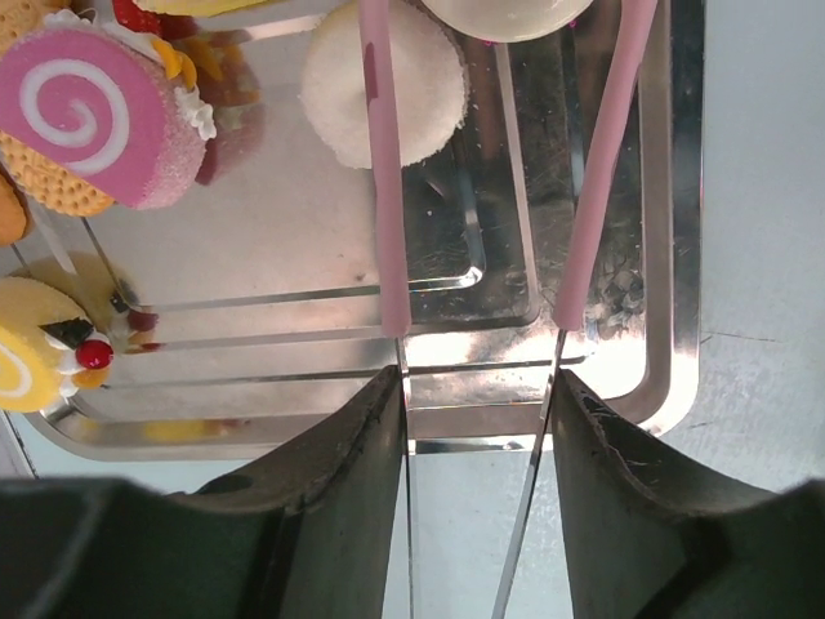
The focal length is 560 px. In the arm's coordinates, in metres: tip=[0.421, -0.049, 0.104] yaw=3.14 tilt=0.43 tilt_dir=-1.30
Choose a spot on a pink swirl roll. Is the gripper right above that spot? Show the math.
Pink swirl roll: pixel (102, 116)
Spot straight below the gripper: (510, 252)
Offset right in the picture: about -0.133 m
Offset up in the picture: about 0.059 m
Picture right, in the arm's axes = (cos(yaw), sin(yaw)) = (cos(3.14), sin(3.14)) = (-1.000, 0.002)
Picture up, in the arm's axes = (-sin(yaw), cos(yaw)) = (-0.002, -1.000)
Move = offset right * picture right + offset up * picture up = -0.133 * (-1.000, 0.002) + 0.059 * (-0.002, -1.000) = (0.133, -0.059) m
Target = tip + move = (0.421, -0.049) + (0.133, -0.059) = (0.554, -0.108) m
Distance to move = sqrt(0.133^2 + (-0.059)^2) = 0.145 m
Lined up (within 0.02 m)? 0.145 >= 0.02, so no
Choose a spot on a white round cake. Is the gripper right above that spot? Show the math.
White round cake: pixel (325, 92)
Spot straight below the gripper: (510, 252)
Offset right in the picture: about -0.059 m
Offset up in the picture: about 0.066 m
Picture right, in the arm's axes = (cos(yaw), sin(yaw)) = (cos(3.14), sin(3.14)) = (-1.000, 0.002)
Picture up, in the arm's axes = (-sin(yaw), cos(yaw)) = (-0.002, -1.000)
Move = offset right * picture right + offset up * picture up = -0.059 * (-1.000, 0.002) + 0.066 * (-0.002, -1.000) = (0.059, -0.066) m
Target = tip + move = (0.421, -0.049) + (0.059, -0.066) = (0.480, -0.115) m
Distance to move = sqrt(0.059^2 + (-0.066)^2) = 0.089 m
Lined up (within 0.02 m)? 0.089 >= 0.02, so no
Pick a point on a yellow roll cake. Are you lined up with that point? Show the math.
Yellow roll cake: pixel (4, 361)
Spot straight below the gripper: (510, 252)
Offset right in the picture: about -0.226 m
Offset up in the picture: about -0.048 m
Picture right, in the arm's axes = (cos(yaw), sin(yaw)) = (cos(3.14), sin(3.14)) = (-1.000, 0.002)
Picture up, in the arm's axes = (-sin(yaw), cos(yaw)) = (-0.002, -1.000)
Move = offset right * picture right + offset up * picture up = -0.226 * (-1.000, 0.002) + (-0.048) * (-0.002, -1.000) = (0.226, 0.048) m
Target = tip + move = (0.421, -0.049) + (0.226, 0.048) = (0.647, -0.001) m
Distance to move = sqrt(0.226^2 + 0.048^2) = 0.231 m
Lined up (within 0.02 m)? 0.231 >= 0.02, so no
